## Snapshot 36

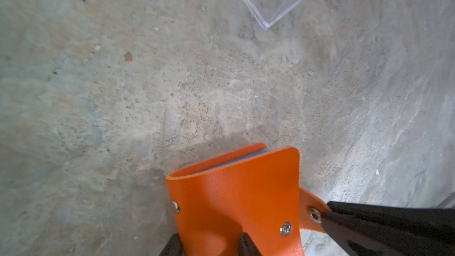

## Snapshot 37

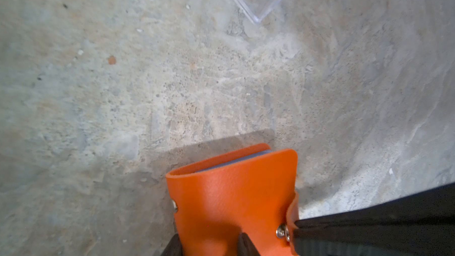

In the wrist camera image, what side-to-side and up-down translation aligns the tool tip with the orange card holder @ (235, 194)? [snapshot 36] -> right 1.4 cm / up 2.8 cm
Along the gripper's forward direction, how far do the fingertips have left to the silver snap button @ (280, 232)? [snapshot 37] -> ~0.8 cm
